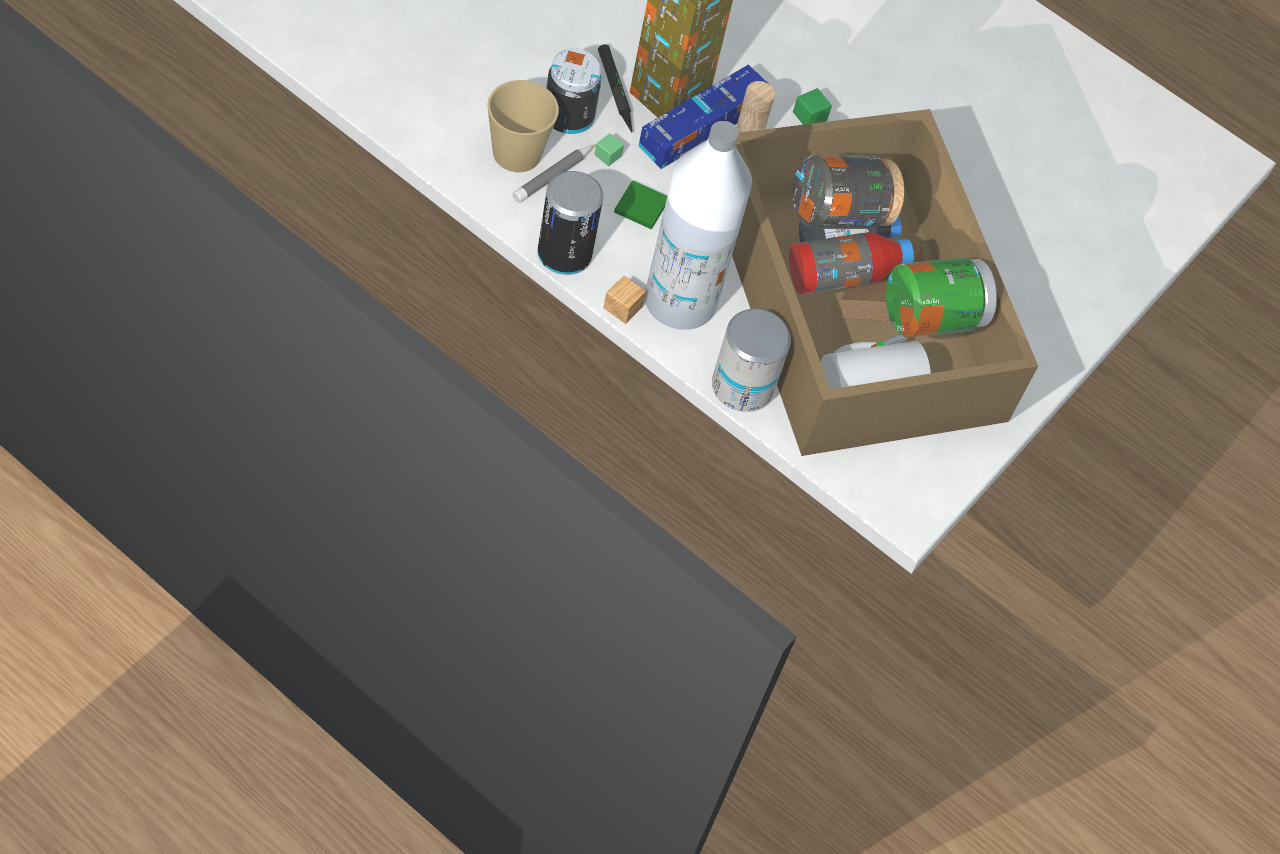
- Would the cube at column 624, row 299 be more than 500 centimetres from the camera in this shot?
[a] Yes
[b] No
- [b]
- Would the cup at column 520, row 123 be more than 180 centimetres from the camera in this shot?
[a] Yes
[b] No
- [a]
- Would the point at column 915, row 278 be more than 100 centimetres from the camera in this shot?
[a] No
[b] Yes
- [b]
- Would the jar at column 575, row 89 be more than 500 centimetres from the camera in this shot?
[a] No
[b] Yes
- [a]
